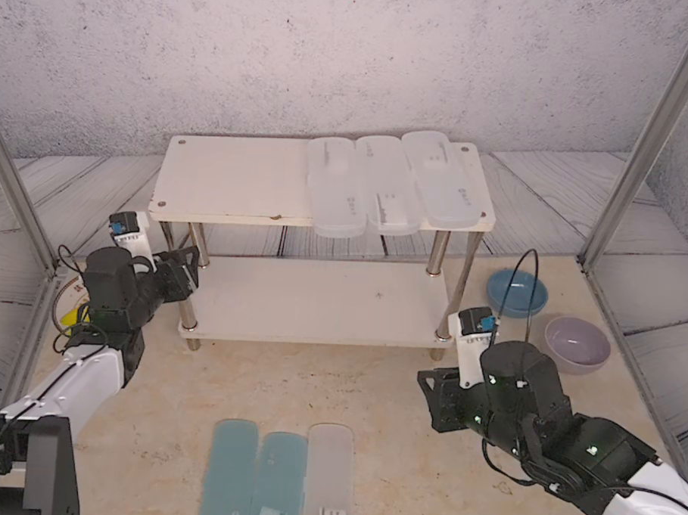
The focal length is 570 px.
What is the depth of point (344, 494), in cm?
89.1
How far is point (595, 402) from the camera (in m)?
1.009
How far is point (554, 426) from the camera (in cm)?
55.8
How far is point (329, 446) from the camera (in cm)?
94.5
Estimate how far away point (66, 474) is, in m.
0.495
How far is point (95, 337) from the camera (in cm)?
70.2
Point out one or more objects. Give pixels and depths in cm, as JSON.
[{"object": "blue ceramic bowl", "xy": [513, 293], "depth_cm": 115.7}, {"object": "teal pencil case", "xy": [226, 497], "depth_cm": 89.0}, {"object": "purple ceramic bowl", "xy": [574, 345], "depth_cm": 105.3}, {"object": "white two-tier shelf", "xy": [250, 255], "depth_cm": 127.5}]
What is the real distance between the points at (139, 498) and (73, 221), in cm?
60.4
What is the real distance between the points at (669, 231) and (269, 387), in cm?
76.6
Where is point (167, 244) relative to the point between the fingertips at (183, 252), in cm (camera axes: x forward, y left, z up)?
-3.5, 1.8, 1.0
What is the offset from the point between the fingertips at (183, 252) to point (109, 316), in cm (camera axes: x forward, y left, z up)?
-19.4, 5.8, -9.6
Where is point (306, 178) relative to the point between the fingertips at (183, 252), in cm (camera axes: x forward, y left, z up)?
-6.2, -19.5, 10.5
